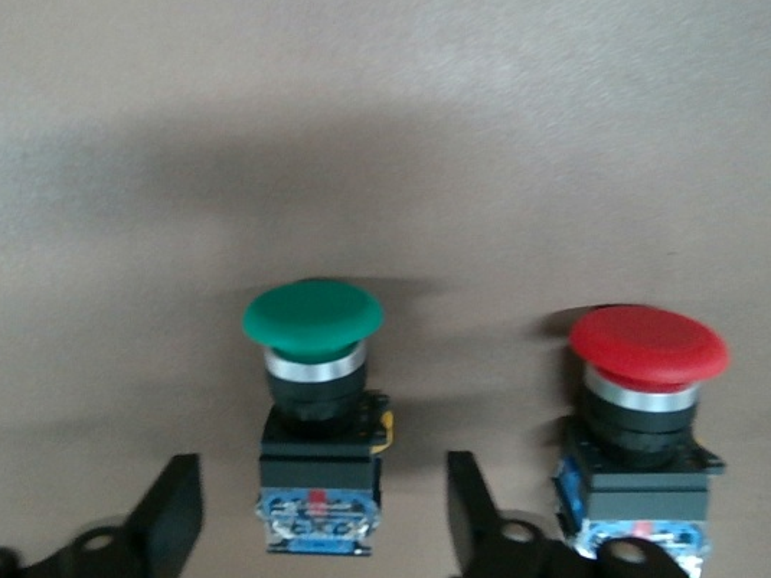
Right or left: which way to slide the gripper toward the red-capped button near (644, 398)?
Right.
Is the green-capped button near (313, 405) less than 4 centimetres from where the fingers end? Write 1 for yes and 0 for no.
1
